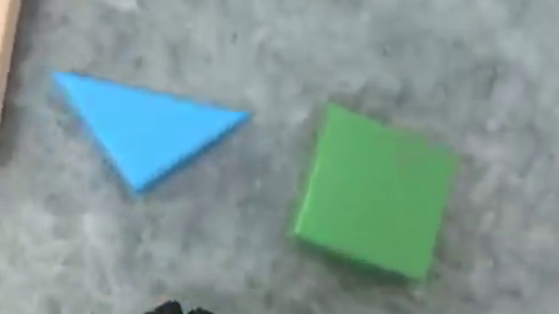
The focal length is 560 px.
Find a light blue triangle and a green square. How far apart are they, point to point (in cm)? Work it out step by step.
Light blue triangle: pixel (149, 131), depth ≈ 13.4 cm
Green square: pixel (379, 181), depth ≈ 14.0 cm
Difference across the image ≈ 5.8 cm
Depth difference = 14.0 − 13.4 = 0.6 cm
Straight-line distance = √(difference across the image² + depth difference²) = √(5.8² + 0.6²) = 5.8 cm
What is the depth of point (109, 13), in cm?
14.4
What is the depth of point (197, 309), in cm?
12.7
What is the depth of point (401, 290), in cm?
14.8
